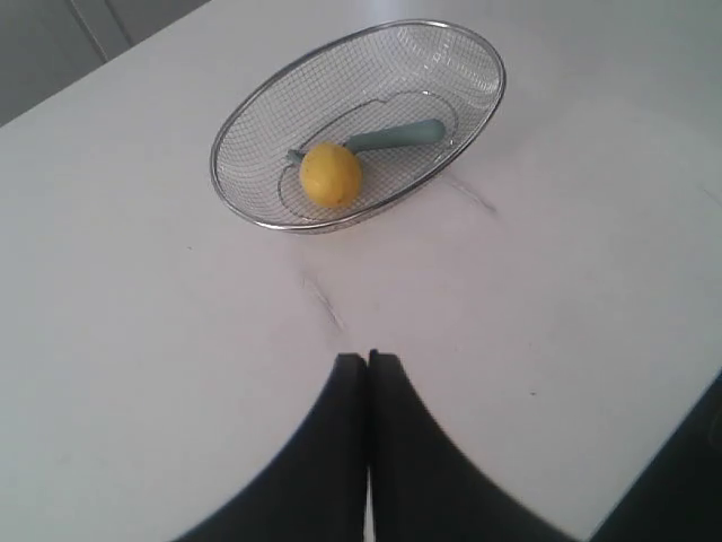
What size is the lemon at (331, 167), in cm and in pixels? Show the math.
Actual size ≈ 6.1 cm
Opposite edges: (331, 142), (331, 207)
Size in pixels = 207 - 142 = 65 px
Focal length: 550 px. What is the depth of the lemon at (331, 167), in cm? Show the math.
Depth = focal length · actual size / size in pixels = 550 · 6.1 / 65 = 51.6 cm
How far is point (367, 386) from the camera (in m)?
0.099
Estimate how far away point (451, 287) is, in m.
0.479
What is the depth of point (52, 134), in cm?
68.4
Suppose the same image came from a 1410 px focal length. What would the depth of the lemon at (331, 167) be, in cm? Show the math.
Depth = focal length · actual size / size in pixels = 1410 · 6.1 / 65 = 132.3 cm
